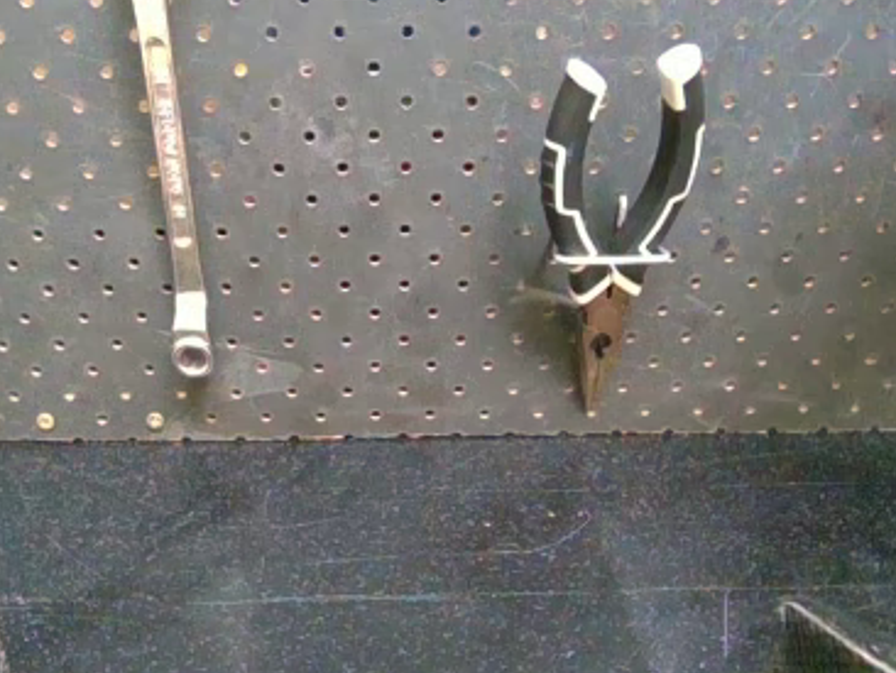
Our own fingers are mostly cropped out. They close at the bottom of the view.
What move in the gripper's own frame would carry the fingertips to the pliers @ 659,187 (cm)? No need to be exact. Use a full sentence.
Relative to the jaws and in their own frame, the pliers @ 659,187 are 9 centimetres to the right, 0 centimetres up and 23 centimetres forward.

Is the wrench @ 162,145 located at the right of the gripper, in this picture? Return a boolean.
false

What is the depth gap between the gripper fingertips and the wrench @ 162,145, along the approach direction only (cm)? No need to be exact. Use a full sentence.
Counting only the direction the gripper points, the wrench @ 162,145 is ahead of the jaw tips by 24 centimetres.

